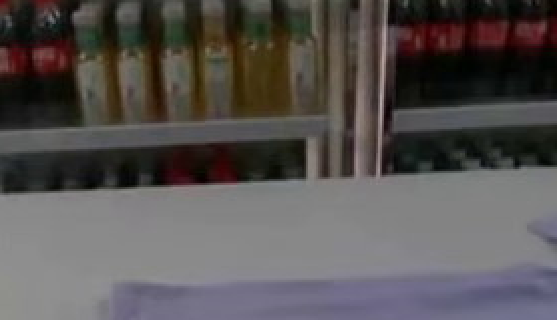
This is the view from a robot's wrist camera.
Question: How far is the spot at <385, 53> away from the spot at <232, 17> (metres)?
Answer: ~0.293 m

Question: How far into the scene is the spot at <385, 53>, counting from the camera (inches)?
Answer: About 42.3 in from the camera.

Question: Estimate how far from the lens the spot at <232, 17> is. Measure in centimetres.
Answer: It's 120.6 cm away.

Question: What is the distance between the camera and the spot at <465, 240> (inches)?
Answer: Somewhere near 21.4 in.

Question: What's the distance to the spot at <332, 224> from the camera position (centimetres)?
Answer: Maybe 57.1 cm.

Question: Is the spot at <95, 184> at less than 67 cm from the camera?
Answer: no

